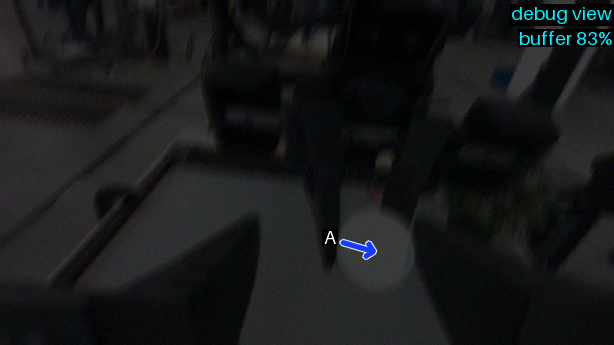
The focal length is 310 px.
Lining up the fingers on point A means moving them 1.1 cm right and 0.4 cm down.
